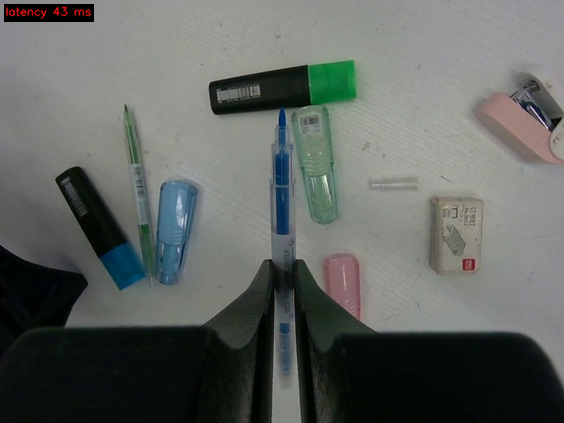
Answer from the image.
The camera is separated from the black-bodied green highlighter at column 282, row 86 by nine inches.
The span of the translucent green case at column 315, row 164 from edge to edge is one inch.
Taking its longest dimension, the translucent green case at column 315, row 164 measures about three inches.
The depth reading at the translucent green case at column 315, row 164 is ten inches.
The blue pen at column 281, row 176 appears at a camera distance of five inches.
